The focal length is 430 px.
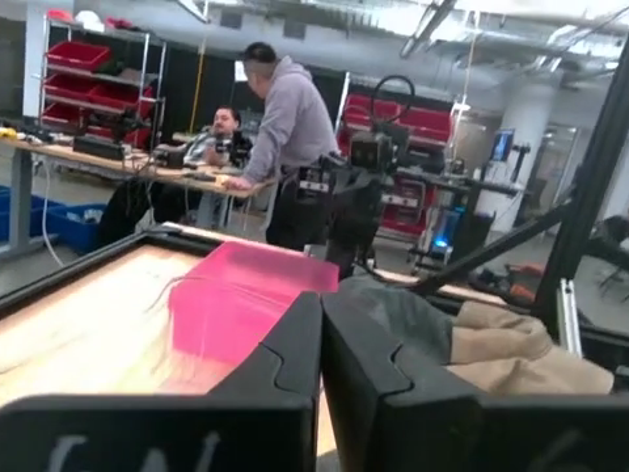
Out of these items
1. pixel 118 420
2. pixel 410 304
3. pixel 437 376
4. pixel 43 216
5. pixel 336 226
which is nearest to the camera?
pixel 118 420

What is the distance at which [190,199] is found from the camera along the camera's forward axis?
262.7 centimetres

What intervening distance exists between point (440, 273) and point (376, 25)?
4395 mm

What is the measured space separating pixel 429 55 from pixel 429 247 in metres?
2.074

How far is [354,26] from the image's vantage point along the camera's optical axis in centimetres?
452.3

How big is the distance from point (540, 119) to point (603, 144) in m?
4.345

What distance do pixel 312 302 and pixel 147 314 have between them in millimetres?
471

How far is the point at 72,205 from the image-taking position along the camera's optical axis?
3.264m

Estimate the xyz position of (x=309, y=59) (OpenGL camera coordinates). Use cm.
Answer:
(-5.7, 188.8, -456.3)

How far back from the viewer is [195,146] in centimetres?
246.6

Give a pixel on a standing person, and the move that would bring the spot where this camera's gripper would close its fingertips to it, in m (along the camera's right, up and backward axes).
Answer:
(286, 138), offset (-0.145, 0.505, -2.000)

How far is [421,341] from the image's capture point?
1.943 feet

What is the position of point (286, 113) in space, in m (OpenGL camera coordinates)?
(-0.141, 0.598, -2.072)

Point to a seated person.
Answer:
(207,135)

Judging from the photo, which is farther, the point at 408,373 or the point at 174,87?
the point at 174,87

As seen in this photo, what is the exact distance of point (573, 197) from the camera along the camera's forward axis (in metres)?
0.704

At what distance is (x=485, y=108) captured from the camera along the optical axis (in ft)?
14.819

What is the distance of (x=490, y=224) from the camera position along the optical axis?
371.8 cm

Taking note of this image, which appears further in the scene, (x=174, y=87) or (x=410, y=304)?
(x=174, y=87)
